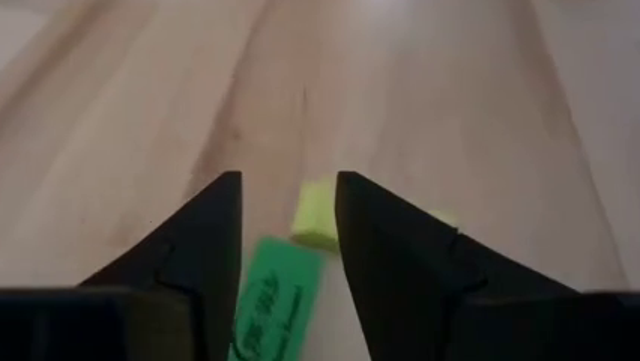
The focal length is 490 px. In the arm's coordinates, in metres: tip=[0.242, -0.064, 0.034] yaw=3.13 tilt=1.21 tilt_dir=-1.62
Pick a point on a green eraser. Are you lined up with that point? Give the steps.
Green eraser: pixel (271, 307)
Where the gripper would land if lowered vertically: (272, 290)
Gap right in the image ≈ -0.001 m
Gap up in the image ≈ -0.005 m
Image right, in the arm's axes = (cos(yaw), sin(yaw)) = (cos(3.13), sin(3.13)) = (-1.000, 0.012)
Image up, in the arm's axes = (-sin(yaw), cos(yaw)) = (-0.012, -1.000)
Move = gap right × image right + gap up × image up = -0.001 × (-1.000, 0.012) + (-0.005) × (-0.012, -1.000) = (0.001, 0.005) m
New position = tip + move = (0.242, -0.064) + (0.001, 0.005) = (0.243, -0.059) m
Distance to move = √(0.001² + 0.005²) = 0.005 m
Lined up (within 0.02 m)? 0.005 < 0.02, so yes
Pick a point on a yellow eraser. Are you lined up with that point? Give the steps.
Yellow eraser: pixel (316, 215)
Where the gripper would land if lowered vertically: (272, 290)
Gap right in the image ≈ 0.014 m
Gap up in the image ≈ 0.025 m
Image right, in the arm's axes = (cos(yaw), sin(yaw)) = (cos(3.13), sin(3.13)) = (-1.000, 0.012)
Image up, in the arm's axes = (-sin(yaw), cos(yaw)) = (-0.012, -1.000)
Move = gap right × image right + gap up × image up = 0.014 × (-1.000, 0.012) + 0.025 × (-0.012, -1.000) = (-0.014, -0.025) m
New position = tip + move = (0.242, -0.064) + (-0.014, -0.025) = (0.228, -0.089) m
Distance to move = √((-0.014)² + (-0.025)²) = 0.029 m
Lined up (within 0.02 m)? 0.029 ≥ 0.02, so no
